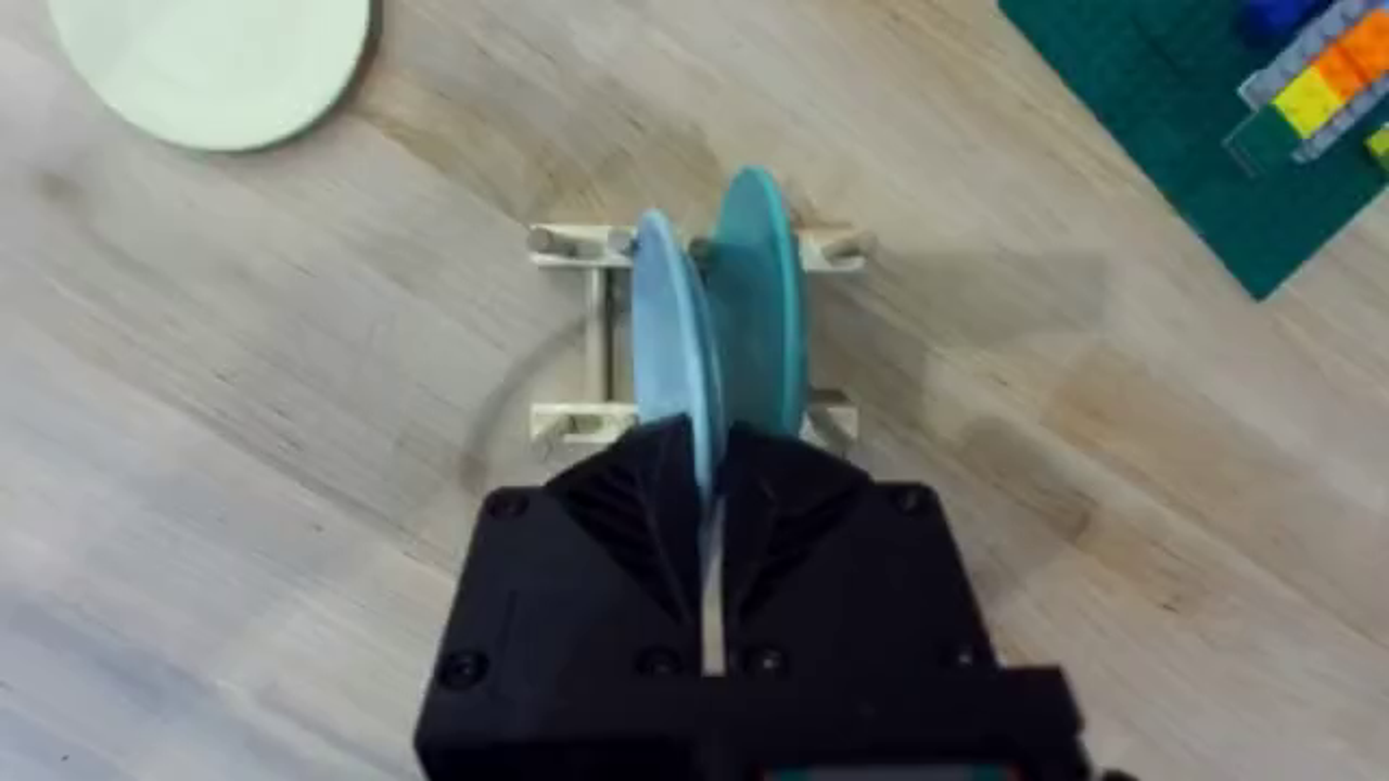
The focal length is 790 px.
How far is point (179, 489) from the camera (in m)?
0.32
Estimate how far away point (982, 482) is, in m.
0.33
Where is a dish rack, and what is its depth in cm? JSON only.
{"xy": [569, 244], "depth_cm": 29.5}
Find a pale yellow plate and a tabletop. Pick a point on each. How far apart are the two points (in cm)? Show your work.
Pale yellow plate: at (211, 66), depth ≈ 29.4 cm
Tabletop: at (261, 434), depth ≈ 31.6 cm
Difference across the image ≈ 13.9 cm
Depth difference = 31.6 − 29.4 = 2.2 cm
Distance = √(difference across the image² + depth difference²) = √(13.9² + 2.2²) = 14.1 cm
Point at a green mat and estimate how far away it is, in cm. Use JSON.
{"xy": [1183, 131], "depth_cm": 31.1}
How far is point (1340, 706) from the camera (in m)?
0.34
